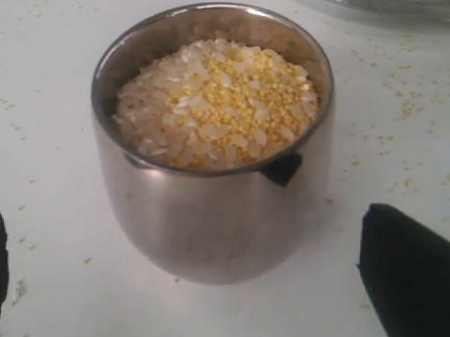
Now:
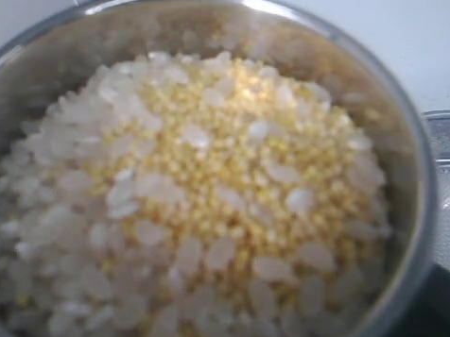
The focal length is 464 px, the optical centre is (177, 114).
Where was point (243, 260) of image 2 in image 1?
moved
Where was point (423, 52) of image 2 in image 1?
out of view
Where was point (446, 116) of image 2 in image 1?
out of view
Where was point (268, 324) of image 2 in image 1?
on the gripper
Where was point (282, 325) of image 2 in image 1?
on the gripper
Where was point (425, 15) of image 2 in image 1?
out of view
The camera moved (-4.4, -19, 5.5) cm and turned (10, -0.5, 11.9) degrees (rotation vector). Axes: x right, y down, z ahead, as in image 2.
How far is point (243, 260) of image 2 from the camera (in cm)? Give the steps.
Match in image 1: it moved, so can't triangulate
Estimated depth ~ 7.5 cm
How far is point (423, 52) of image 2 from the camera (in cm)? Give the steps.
Match in image 1: out of view, so can't triangulate
Estimated depth ~ 43.4 cm
